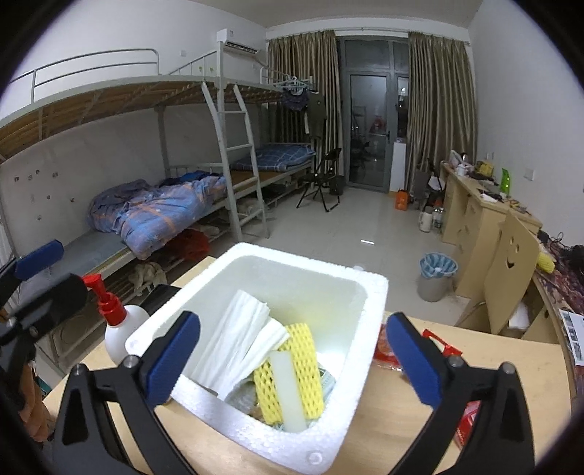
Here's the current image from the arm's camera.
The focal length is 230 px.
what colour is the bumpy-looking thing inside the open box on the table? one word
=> yellow
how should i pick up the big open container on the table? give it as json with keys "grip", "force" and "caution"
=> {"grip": "pinch one wall at the rim or support it from both sides", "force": "gentle", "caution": "keep it upright so the stuff inside doesn't fall out"}
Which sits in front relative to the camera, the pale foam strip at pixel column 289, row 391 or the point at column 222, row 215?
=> the pale foam strip at pixel column 289, row 391
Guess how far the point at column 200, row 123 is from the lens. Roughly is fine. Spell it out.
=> two hundred thirty-three centimetres
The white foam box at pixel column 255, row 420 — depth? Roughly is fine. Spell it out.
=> ten centimetres
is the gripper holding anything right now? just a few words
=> nothing, its fingers are open
